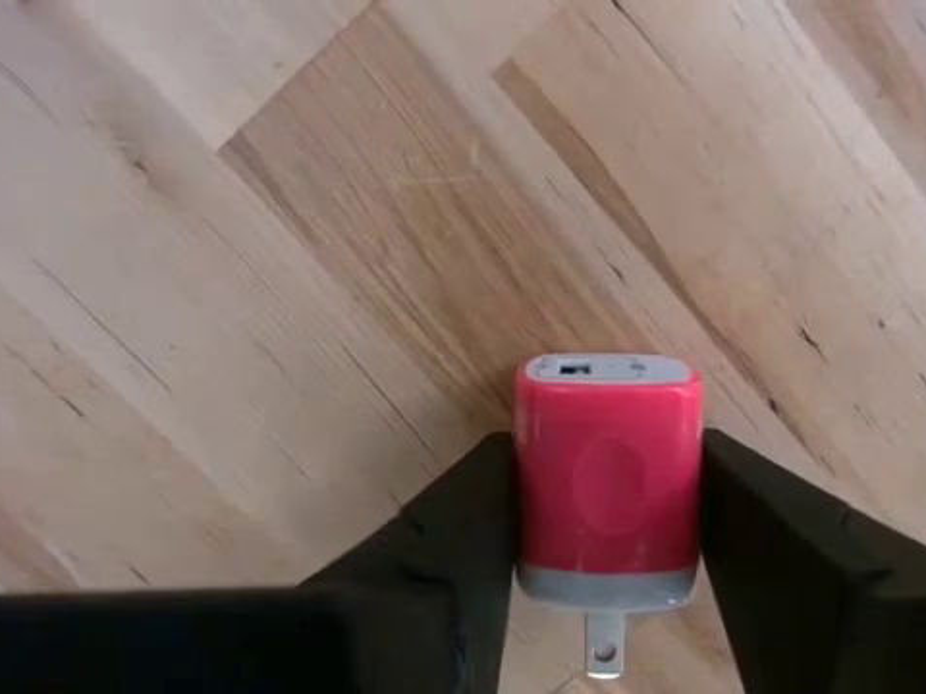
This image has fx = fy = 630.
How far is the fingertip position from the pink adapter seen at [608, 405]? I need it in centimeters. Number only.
2.3
